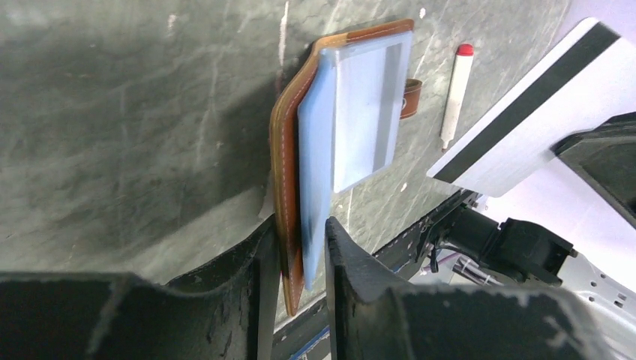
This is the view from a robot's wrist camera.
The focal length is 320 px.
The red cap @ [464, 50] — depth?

267 mm.

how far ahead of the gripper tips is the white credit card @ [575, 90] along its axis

30 mm.

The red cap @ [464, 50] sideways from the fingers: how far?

127 mm right.

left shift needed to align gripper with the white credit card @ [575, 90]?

No.

